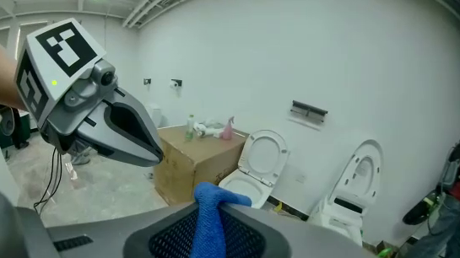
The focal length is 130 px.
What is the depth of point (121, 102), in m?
0.14
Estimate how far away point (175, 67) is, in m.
1.84
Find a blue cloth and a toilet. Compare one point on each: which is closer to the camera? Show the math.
Blue cloth: at (206, 243), depth ≈ 7.6 cm
Toilet: at (264, 157), depth ≈ 100.2 cm
Depths: 7.6 < 100.2
Closer: blue cloth
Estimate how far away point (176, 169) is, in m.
0.84
